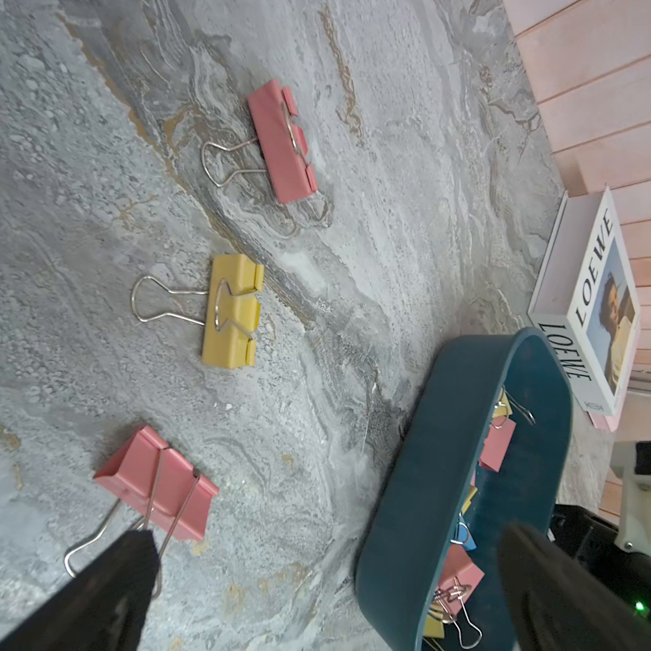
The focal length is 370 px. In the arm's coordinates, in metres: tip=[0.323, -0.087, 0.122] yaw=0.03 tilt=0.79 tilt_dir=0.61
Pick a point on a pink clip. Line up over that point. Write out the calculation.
Pink clip: at (125, 476)
Where the gripper would land: (183, 432)
Error right in the image ≈ -0.029 m
Error up in the image ≈ -0.006 m
Image right, in the arm's axes = (cos(yaw), sin(yaw)) = (cos(0.03), sin(0.03)) = (1.000, 0.030)
Image up, in the arm's axes = (-sin(yaw), cos(yaw)) = (-0.030, 1.000)
Move = error right · image right + error up · image up = -0.029 · (1.000, 0.030) + (-0.006) · (-0.030, 1.000) = (-0.029, -0.007) m
Target = tip + move = (0.323, -0.087) + (-0.029, -0.007) = (0.294, -0.094) m
Distance to move = √((-0.029)² + (-0.007)²) = 0.030 m
Lined up before moving (within 0.02 m)? 0.030 ≥ 0.02, so no
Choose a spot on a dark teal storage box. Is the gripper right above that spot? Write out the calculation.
Dark teal storage box: at (479, 362)
Where the gripper would land: (183, 432)
Error right in the image ≈ 0.187 m
Error up in the image ≈ 0.018 m
Image right, in the arm's axes = (cos(yaw), sin(yaw)) = (cos(0.03), sin(0.03)) = (1.000, 0.030)
Image up, in the arm's axes = (-sin(yaw), cos(yaw)) = (-0.030, 1.000)
Move = error right · image right + error up · image up = 0.187 · (1.000, 0.030) + 0.018 · (-0.030, 1.000) = (0.186, 0.024) m
Target = tip + move = (0.323, -0.087) + (0.186, 0.024) = (0.509, -0.063) m
Distance to move = √(0.186² + 0.024²) = 0.188 m
Lined up (within 0.02 m)? 0.188 ≥ 0.02, so no
